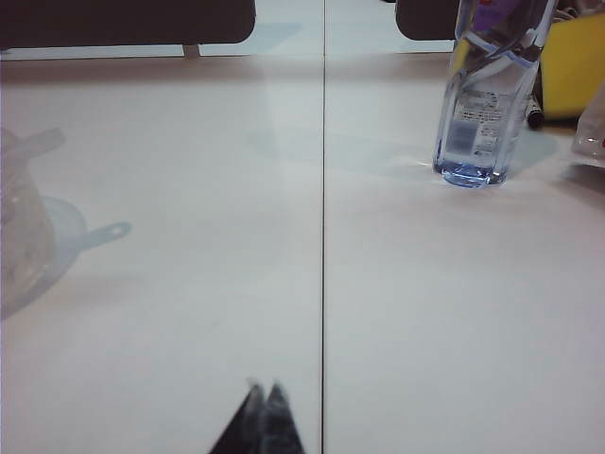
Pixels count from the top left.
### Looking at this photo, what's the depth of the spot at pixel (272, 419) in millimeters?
Approx. 206mm

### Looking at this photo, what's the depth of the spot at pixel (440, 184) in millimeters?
Approx. 365mm

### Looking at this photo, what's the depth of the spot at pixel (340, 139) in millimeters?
Approx. 435mm

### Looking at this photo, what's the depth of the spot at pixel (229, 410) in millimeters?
Approx. 212mm

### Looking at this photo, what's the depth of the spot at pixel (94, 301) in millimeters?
Approx. 271mm

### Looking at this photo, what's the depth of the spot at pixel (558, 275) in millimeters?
Approx. 278mm

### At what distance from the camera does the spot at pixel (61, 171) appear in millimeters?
Approx. 397mm

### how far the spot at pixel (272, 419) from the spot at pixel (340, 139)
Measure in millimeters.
Approx. 295mm

